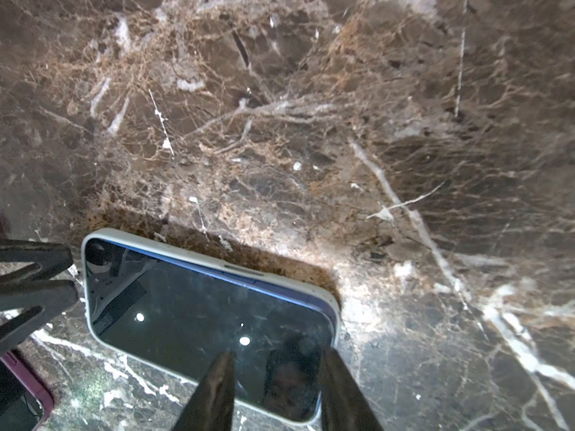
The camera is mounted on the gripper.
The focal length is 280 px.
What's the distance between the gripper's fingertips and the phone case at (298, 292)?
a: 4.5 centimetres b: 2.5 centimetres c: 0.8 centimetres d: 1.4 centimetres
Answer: a: 4.5 centimetres
